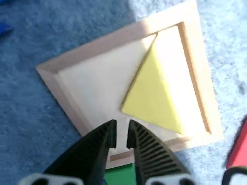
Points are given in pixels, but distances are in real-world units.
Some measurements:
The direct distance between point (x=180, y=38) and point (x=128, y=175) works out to 14.4 centimeters.
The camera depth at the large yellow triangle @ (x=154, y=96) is 14.1 centimeters.
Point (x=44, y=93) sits 15.4 centimeters from the camera.
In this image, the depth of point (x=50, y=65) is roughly 13.3 centimeters.
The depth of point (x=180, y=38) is 12.6 centimeters.
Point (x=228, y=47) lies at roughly 12.8 centimeters from the camera.
